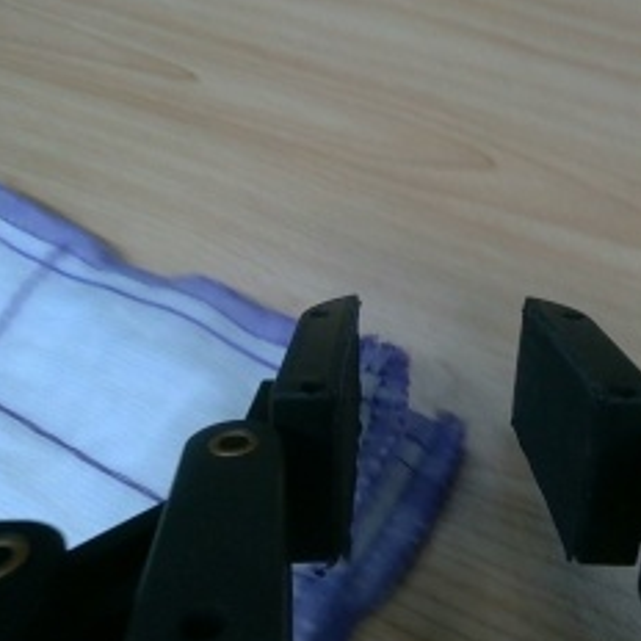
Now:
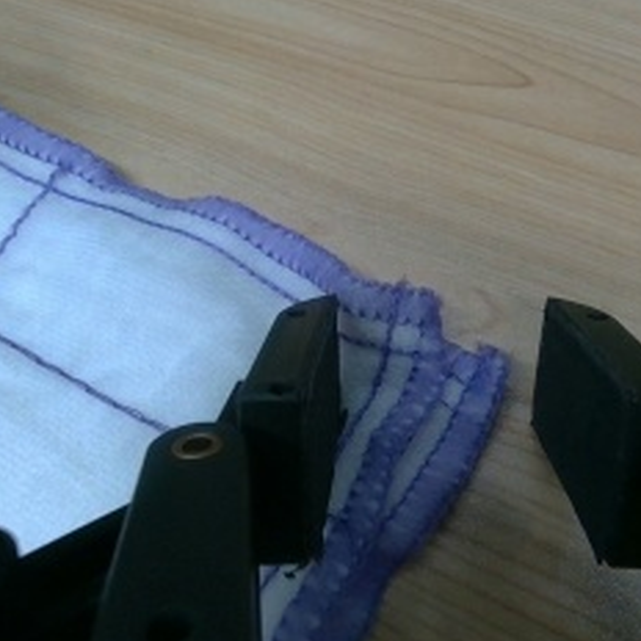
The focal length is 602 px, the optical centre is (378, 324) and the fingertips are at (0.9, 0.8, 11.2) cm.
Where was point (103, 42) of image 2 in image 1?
[106, 128]
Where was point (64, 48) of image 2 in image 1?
[72, 133]
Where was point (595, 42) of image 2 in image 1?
[554, 127]
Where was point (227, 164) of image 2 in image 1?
[216, 242]
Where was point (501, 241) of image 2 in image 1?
[463, 315]
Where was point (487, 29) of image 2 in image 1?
[456, 114]
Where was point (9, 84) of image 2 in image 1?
[20, 167]
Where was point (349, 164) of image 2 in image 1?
[327, 243]
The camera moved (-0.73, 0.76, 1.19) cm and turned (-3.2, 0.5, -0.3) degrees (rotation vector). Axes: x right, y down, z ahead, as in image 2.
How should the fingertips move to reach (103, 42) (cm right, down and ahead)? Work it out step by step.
Same point in image 1: (106, 128)
Lens distortion: small
With the camera's turn undone = (106, 128) rotated by (3.2, -0.5, 0.3) degrees = (95, 88)
Parallax in y = 88 - 42 = 46 px
Pixels from centre = 88 - 324 = -236 px
Depth = (focal length * move down - pixels from centre * move ahead) / parallax = (602 * 0.76 - (-236) * 1.19) / 46 = (457.52 - (-280.84)) / 46 = 738.36 / 46 = 16.1 cm
Right of the camera = (x - centre x) * depth / focal length = (103 - 378) * 16.1 / 602 = -7.4 cm
Down from the camera = (y - centre y) * depth / focal length = (42 - 324) * 16.1 / 602 = -7.5 cm
From the fingertips = (right, down, depth) - fingertips = (-7.4, -7.5, 16.1) - (0.9, 0.8, 11.2) = (-8.3, -8.3, 4.9) cm
Between the fingers? no
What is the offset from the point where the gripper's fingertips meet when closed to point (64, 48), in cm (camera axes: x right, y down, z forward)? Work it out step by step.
Same point in image 1: (72, 133)
Lens distortion: small
With the camera's turn undone = (72, 133) rotated by (3.2, -0.5, 0.3) degrees = (60, 93)
Parallax in y = 93 - 48 = 45 px
Pixels from centre = 93 - 324 = -231 px
Depth = (focal length * move down - pixels from centre * move ahead) / parallax = (602 * 0.76 - (-231) * 1.19) / 45 = (457.52 - (-274.89)) / 45 = 732.41 / 45 = 16.3 cm
Right of the camera ≈ -8.6 cm
Down from the camera ≈ -7.6 cm
From the fingertips = (right, down, depth) - fingertips = (-8.6, -7.6, 16.3) - (0.9, 0.8, 11.2) = (-9.5, -8.4, 5.1) cm
Between the fingers? no
